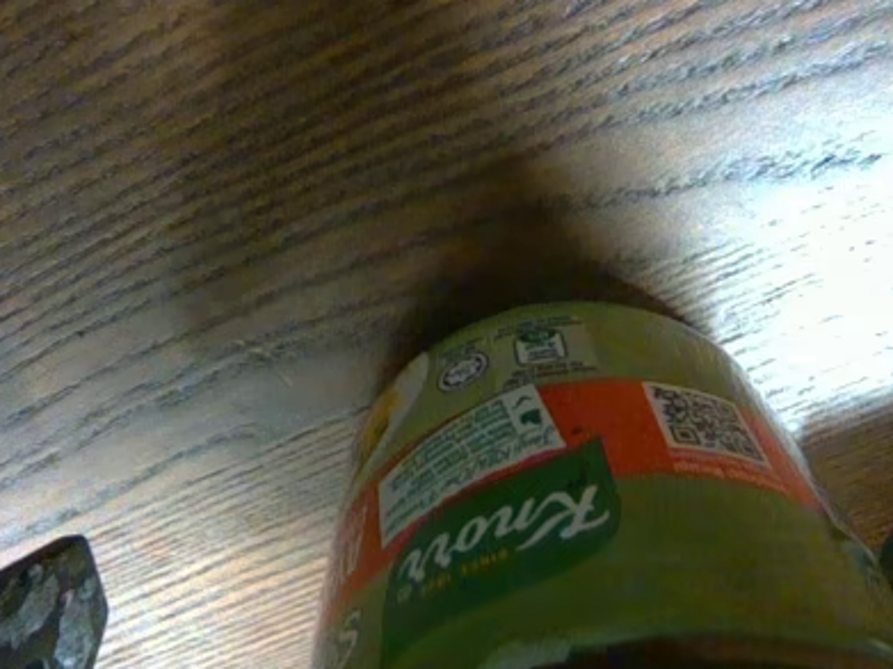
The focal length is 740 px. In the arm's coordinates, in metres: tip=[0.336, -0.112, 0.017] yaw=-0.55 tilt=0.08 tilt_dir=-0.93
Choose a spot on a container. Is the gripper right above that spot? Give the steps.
Container: pixel (597, 565)
Spot straight below the gripper: (478, 443)
Offset right in the picture ≈ 0.008 m
Offset up in the picture ≈ 0.023 m (measured parallel to the ground, though from here the point appears below the landing spot)
Picture right, in the arm's axes = (cos(yaw), sin(yaw)) = (cos(-0.55), sin(-0.55)) = (0.853, -0.523)
Picture up, in the arm's axes = (-sin(yaw), cos(yaw)) = (0.523, 0.853)
Move = offset right * picture right + offset up * picture up = 0.008 * (0.853, -0.523) + 0.023 * (0.523, 0.853) = (0.019, 0.015) m
Goal = tip + move = (0.336, -0.112) + (0.019, 0.015) = (0.355, -0.097) m
Length of the move = sqrt(0.019^2 + 0.015^2) = 0.024 m
Lined up (within 0.02 m)? 0.024 >= 0.02, so no
